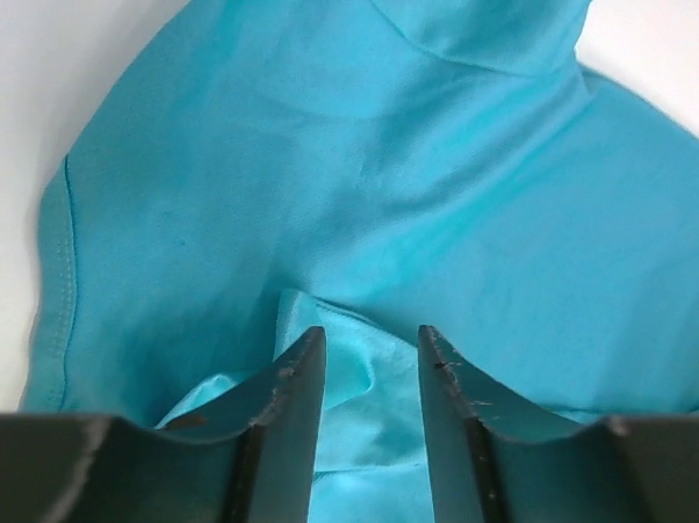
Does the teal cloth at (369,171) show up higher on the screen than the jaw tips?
yes

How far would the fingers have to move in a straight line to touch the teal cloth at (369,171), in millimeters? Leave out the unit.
88

